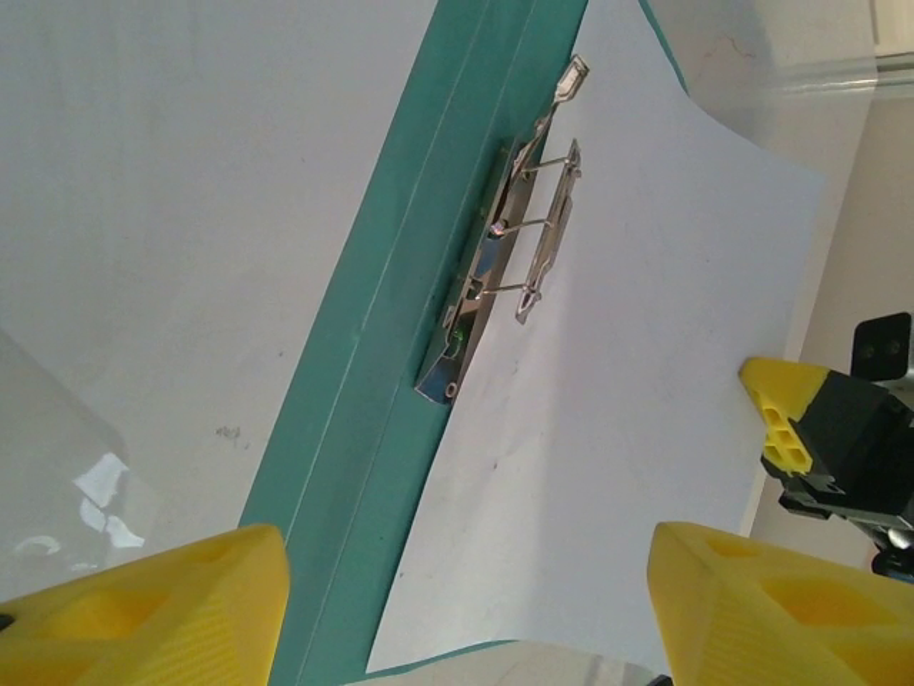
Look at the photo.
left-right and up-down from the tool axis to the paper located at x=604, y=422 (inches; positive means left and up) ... -3, -4
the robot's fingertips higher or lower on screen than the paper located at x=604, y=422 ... lower
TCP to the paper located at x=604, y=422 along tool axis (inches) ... 8
